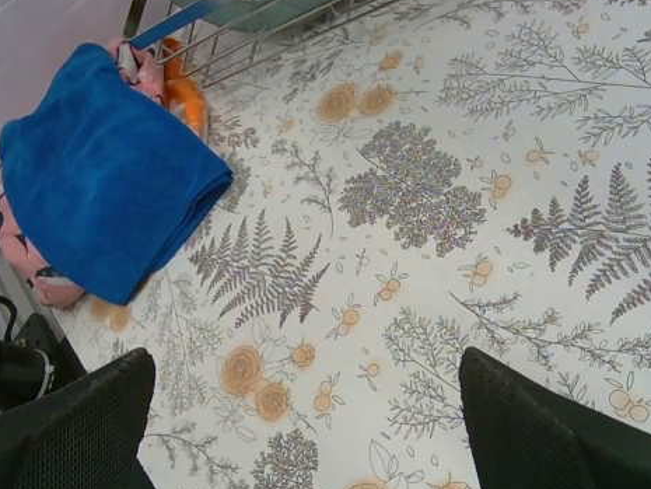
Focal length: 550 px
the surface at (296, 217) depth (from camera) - 17.6 inches
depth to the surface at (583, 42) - 14.6 inches
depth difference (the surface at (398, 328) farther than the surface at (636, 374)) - 3.3 inches
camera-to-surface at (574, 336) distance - 11.5 inches
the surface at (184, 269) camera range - 19.6 inches
